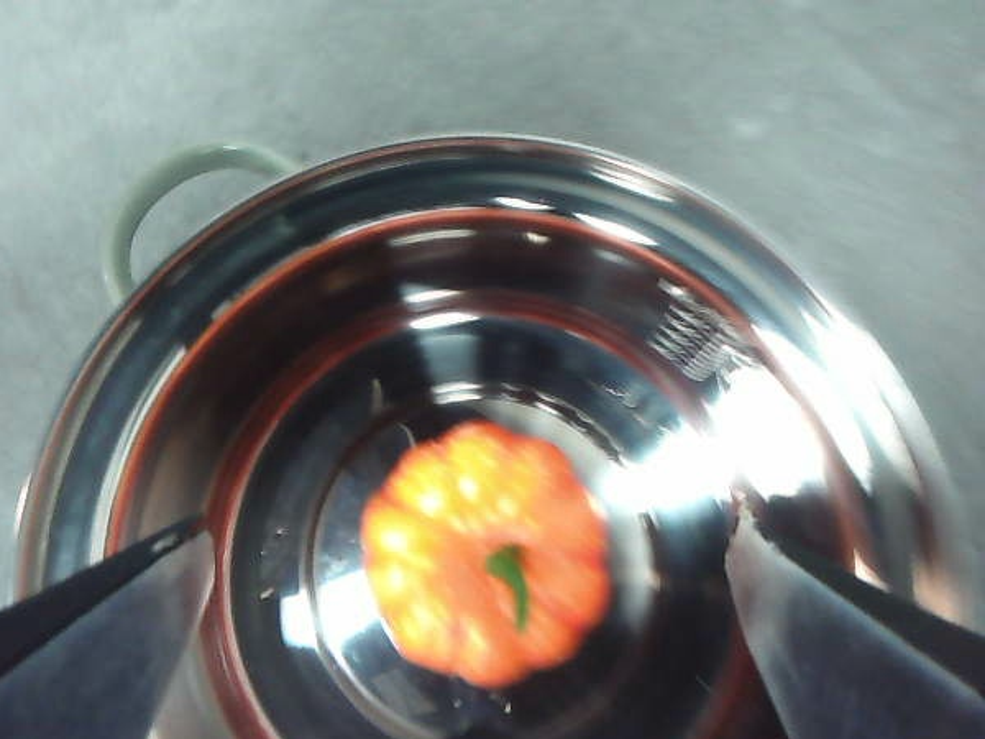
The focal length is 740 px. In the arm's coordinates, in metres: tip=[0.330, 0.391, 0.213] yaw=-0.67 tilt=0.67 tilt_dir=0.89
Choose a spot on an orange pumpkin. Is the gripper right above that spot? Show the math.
Orange pumpkin: pixel (485, 577)
Going straight down, the gripper lands at: (465, 566)
Offset right in the image ≈ 0.006 m
Offset up in the image ≈ -0.003 m
Image right, in the arm's axes = (cos(yaw), sin(yaw)) = (cos(-0.67), sin(-0.67)) = (0.784, -0.621)
Image up, in the arm's axes = (-sin(yaw), cos(yaw)) = (0.621, 0.784)
Move = offset right × image right + offset up × image up = 0.006 × (0.784, -0.621) + (-0.003) × (0.621, 0.784) = (0.003, -0.006) m
Target = tip + move = (0.330, 0.391) + (0.003, -0.006) = (0.333, 0.385) m
Distance to move = √(0.003² + (-0.006)²) = 0.007 m
Lined up (within 0.02 m)? 0.007 < 0.02, so yes
